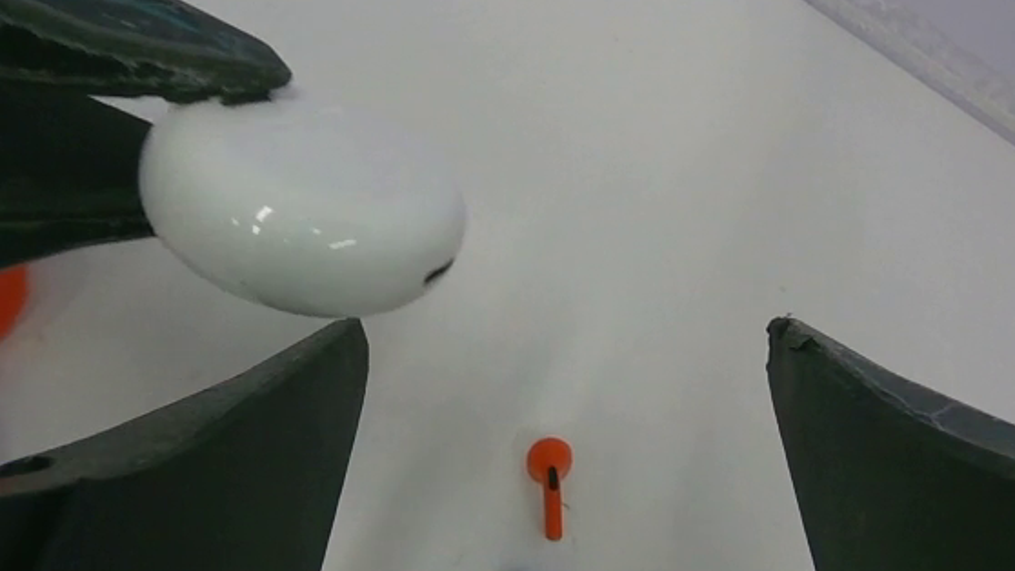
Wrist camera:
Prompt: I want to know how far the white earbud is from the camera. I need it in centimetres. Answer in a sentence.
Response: The camera sees the white earbud at a depth of 9.8 centimeters.

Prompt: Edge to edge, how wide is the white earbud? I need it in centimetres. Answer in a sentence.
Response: Edge to edge, the white earbud spans 4.5 centimeters.

